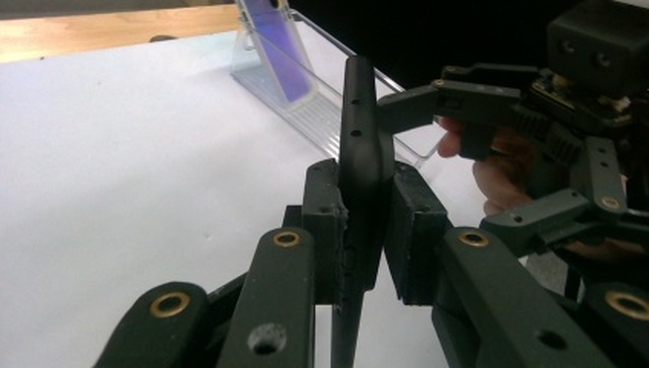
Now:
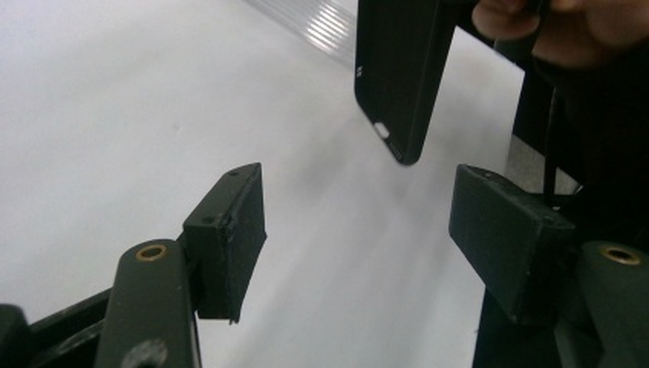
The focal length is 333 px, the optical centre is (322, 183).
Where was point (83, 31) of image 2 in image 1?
[151, 143]
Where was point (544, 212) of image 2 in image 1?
on the gripper
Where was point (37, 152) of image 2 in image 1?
[89, 248]
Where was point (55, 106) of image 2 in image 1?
[114, 207]
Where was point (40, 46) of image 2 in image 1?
[116, 154]
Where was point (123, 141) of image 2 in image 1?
[158, 245]
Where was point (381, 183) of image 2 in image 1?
[380, 311]
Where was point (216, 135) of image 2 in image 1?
[237, 247]
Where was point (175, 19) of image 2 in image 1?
[226, 135]
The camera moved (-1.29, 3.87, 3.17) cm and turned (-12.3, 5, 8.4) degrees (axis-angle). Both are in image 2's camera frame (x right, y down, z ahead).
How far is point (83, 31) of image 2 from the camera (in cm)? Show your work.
Same point in image 1: (151, 143)
Lens distortion: small
With the camera's turn undone = (151, 143) rotated by (12.3, -5, -8.4) degrees = (94, 94)
Parallax in y = 94 - 31 = 63 px
Pixels from centre = 94 - 183 = -89 px
Depth = (focal length × move down - pixels from centre × move ahead) / parallax = (333 × 3.87 - (-89) × 3.17) / 63 = (1288.71 - (-282.13)) / 63 = 1570.84 / 63 = 24.9 cm
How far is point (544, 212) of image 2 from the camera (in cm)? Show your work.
Same point in image 1: it moves with the camera, so can't triangulate
Depth by eye ≈ 7.3 cm
